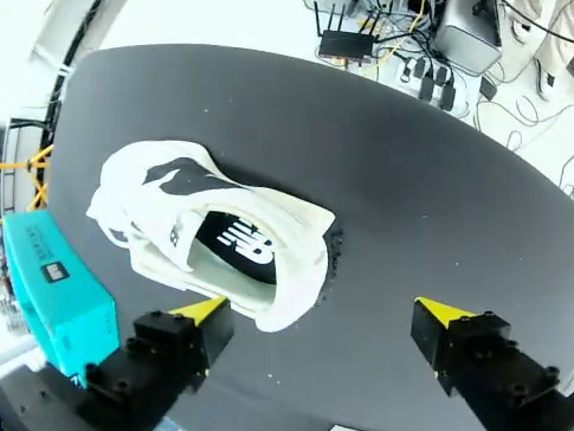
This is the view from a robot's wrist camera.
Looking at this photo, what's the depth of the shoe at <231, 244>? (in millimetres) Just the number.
219
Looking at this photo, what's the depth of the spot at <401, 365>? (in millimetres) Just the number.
222
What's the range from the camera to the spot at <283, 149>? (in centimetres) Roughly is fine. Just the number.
23
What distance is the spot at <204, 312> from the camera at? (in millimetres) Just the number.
85
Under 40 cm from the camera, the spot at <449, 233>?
yes
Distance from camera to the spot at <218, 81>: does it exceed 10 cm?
yes
